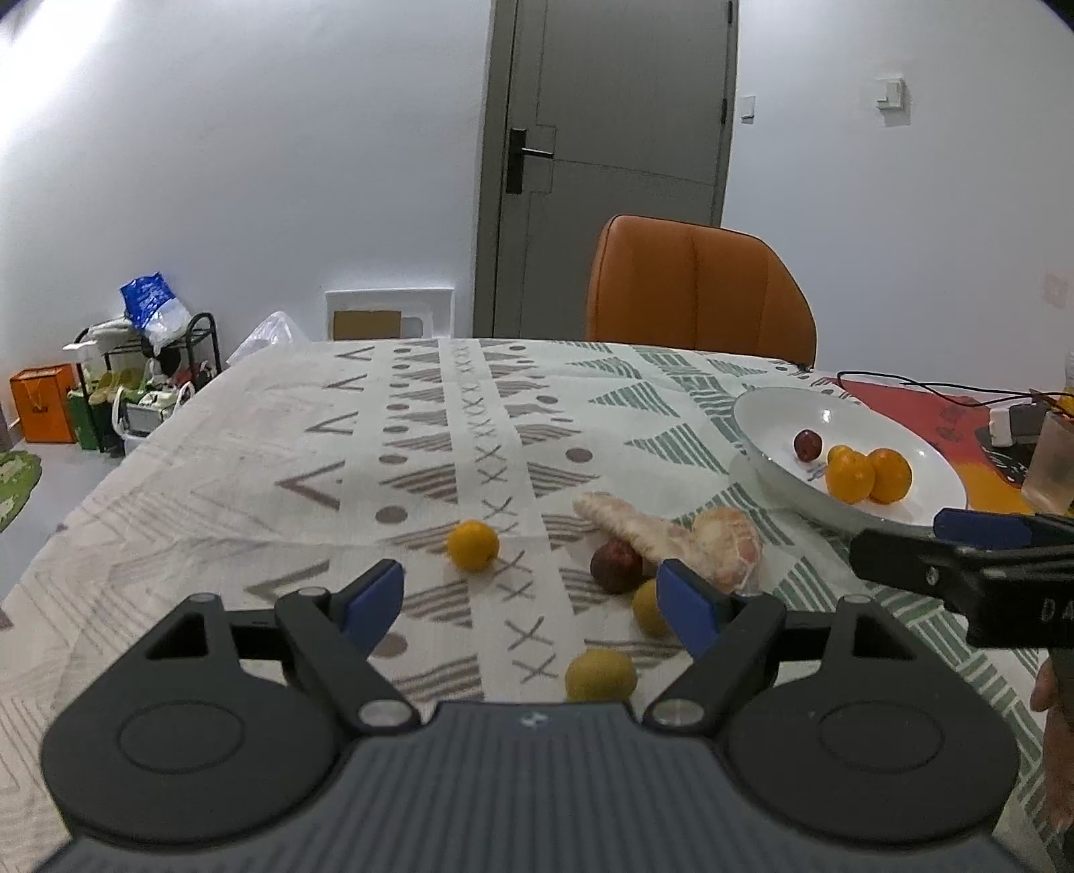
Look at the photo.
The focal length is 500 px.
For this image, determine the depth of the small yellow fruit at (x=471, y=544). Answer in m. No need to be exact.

0.24 meters

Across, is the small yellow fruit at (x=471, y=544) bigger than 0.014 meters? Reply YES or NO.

YES

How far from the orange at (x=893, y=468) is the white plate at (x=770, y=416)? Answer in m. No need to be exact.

0.12 meters

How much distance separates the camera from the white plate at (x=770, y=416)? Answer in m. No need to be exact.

0.38 meters

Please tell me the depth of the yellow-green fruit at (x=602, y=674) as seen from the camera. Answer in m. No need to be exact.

0.17 meters

